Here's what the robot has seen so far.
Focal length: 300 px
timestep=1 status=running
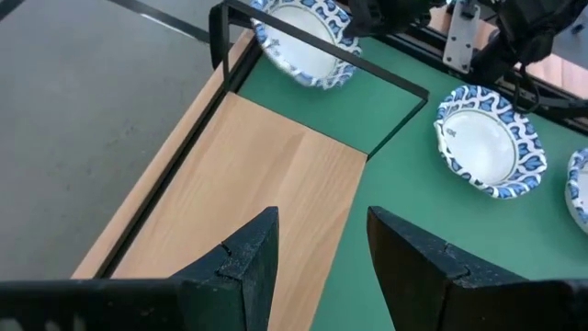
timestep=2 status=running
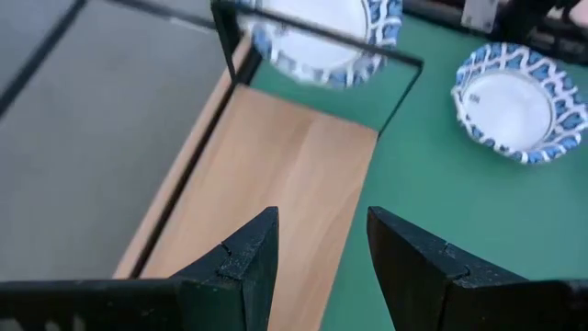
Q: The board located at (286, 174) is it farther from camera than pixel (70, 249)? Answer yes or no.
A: no
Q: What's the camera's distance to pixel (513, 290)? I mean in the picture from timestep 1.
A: 4.4 cm, roughly.
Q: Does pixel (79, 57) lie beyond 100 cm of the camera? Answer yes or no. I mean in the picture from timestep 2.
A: yes
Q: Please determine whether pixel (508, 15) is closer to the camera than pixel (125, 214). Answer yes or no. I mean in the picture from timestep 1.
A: no
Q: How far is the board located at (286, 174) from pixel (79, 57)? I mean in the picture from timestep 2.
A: Straight line: 163.1 cm.
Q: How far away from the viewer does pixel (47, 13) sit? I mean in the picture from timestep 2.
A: The camera is 155.4 cm from pixel (47, 13).
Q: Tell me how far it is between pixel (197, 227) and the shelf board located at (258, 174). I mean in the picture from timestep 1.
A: I get 9.0 cm.
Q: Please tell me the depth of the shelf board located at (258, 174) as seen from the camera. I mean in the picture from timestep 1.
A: It's 35.4 cm away.
